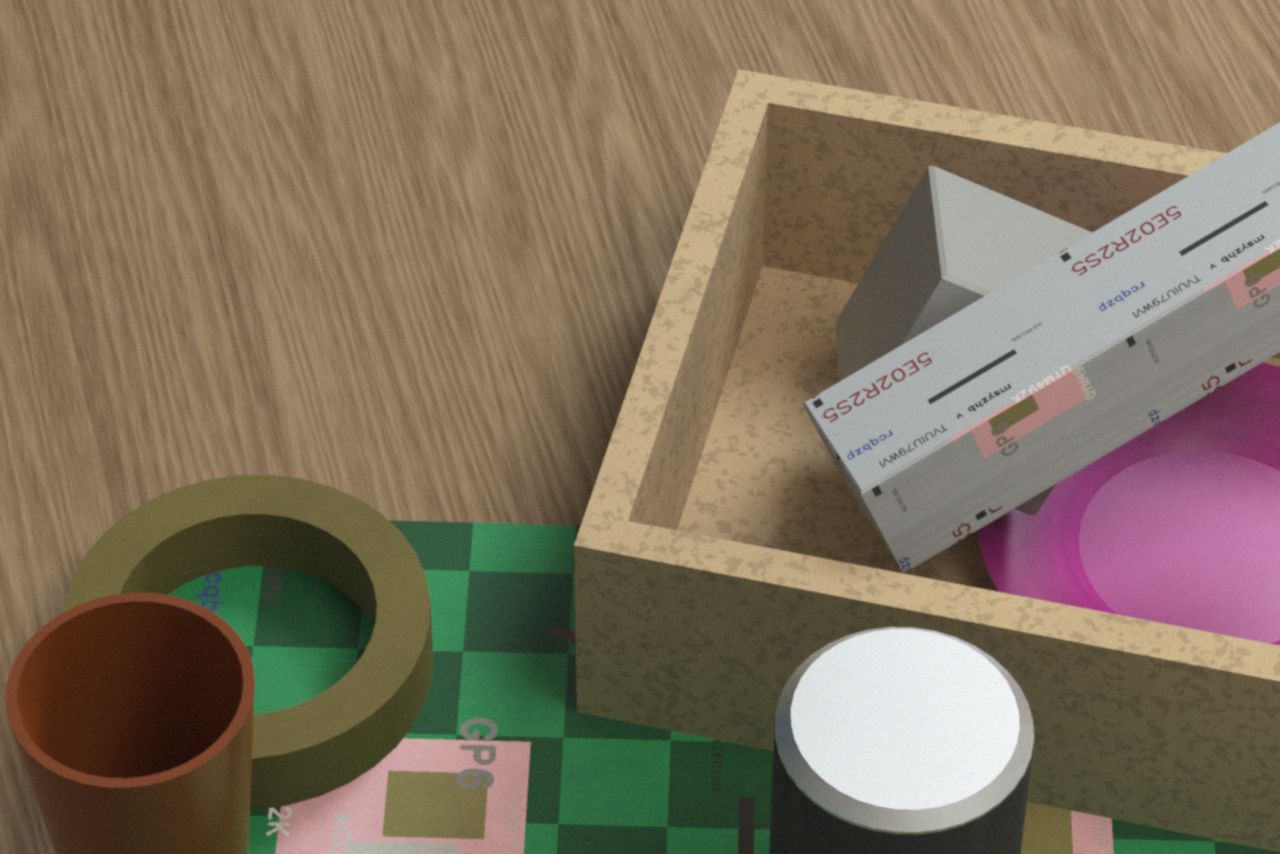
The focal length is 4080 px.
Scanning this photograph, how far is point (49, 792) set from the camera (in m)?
1.059

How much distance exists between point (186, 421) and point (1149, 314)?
12.52 inches

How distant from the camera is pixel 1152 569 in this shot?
3.997 feet

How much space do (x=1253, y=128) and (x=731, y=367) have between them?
0.210 meters

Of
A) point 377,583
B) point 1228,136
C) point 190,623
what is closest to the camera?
point 190,623

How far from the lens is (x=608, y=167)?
1.347m

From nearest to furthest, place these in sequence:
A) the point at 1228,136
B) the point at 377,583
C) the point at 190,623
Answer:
the point at 190,623
the point at 377,583
the point at 1228,136

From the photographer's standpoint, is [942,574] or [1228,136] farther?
[1228,136]

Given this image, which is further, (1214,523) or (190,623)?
(1214,523)

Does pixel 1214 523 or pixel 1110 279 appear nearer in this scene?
pixel 1110 279

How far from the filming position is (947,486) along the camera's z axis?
1135 mm

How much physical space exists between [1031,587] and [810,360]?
0.121 m

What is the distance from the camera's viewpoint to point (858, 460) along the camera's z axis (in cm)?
113.4

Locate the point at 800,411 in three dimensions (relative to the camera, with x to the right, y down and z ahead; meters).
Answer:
(0.050, -0.005, 1.266)

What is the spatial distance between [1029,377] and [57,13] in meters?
0.428

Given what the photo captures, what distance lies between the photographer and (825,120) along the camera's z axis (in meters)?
1.255

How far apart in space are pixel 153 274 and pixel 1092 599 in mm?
325

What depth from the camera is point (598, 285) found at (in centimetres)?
131.1

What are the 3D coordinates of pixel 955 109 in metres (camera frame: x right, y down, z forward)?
(0.097, -0.098, 1.253)

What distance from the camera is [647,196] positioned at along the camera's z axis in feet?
4.389

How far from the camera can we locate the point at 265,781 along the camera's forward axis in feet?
3.798

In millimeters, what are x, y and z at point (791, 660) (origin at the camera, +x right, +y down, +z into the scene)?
(43, 66, 1148)

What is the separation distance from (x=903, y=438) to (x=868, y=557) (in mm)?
101
